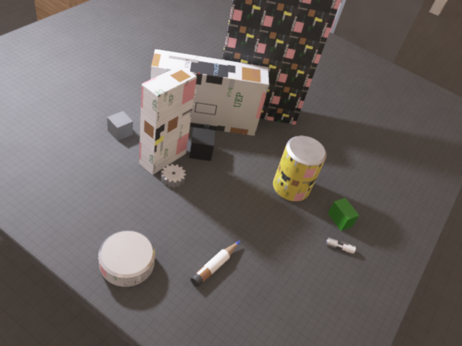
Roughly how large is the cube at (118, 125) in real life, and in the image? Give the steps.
True size ≈ 5.5 cm
Edge pixels: (107, 130), (132, 121)
Size in the image = √((132 − 107)² + (130 − 121)²) = 27 px
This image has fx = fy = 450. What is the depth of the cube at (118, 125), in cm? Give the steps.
Depth = focal length × true size ÷ size in the image = 450 × 5.5 ÷ 27 = 91.7 cm
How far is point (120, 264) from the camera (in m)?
0.68
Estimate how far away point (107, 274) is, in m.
0.68
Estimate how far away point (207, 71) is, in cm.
86.8
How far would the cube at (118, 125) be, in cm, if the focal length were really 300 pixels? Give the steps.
Depth = focal length × true size ÷ size in the image = 300 × 5.5 ÷ 27 = 61.1 cm
